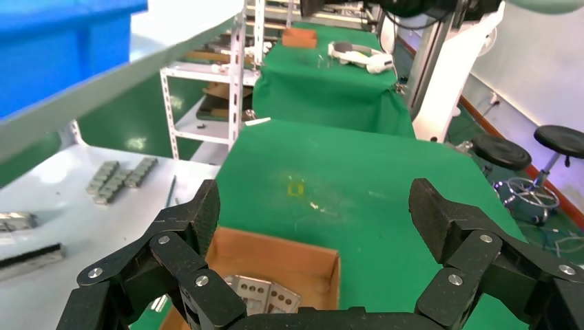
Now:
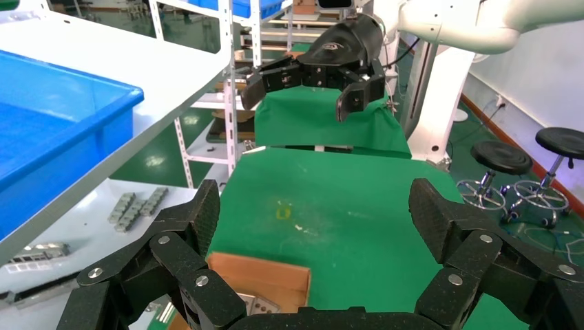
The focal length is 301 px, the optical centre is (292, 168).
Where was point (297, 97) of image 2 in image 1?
[301, 73]
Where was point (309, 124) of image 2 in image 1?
[312, 102]
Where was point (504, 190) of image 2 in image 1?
[496, 186]
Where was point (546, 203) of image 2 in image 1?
[538, 201]
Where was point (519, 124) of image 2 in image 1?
[512, 121]
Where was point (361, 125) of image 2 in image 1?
[366, 107]
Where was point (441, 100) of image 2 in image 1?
[444, 90]
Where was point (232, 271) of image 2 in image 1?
[243, 251]
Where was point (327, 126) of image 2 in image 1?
[331, 106]
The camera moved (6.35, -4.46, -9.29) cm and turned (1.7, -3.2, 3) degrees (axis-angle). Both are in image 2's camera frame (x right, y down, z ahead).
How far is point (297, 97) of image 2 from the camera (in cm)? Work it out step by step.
In image 1: (301, 73)
Lens distortion: small
With the camera's turn undone = (301, 73) rotated by (-1.7, 3.2, -3) degrees = (313, 82)
Disparity in x = 313 - 297 = 16 px
Pixels from centre = 313 - 292 = 21 px
Depth = (focal length * move right - pixels from centre * move ahead) / disparity = (301 * 6.35 - 21 * (-9.29)) / 16 = (1911.35 - (-195.09)) / 16 = 2106.44 / 16 = 131.7 cm
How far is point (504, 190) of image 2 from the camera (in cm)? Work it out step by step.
In image 1: (496, 186)
Lens distortion: small
With the camera's turn undone = (496, 186) rotated by (-1.7, 3.2, -3) degrees = (523, 184)
Disparity in x = 523 - 504 = 19 px
Pixels from centre = 523 - 292 = 231 px
Depth = (focal length * move right - pixels from centre * move ahead) / disparity = (301 * 6.35 - 231 * (-9.29)) / 19 = (1911.35 - (-2145.99)) / 19 = 4057.34 / 19 = 213.5 cm
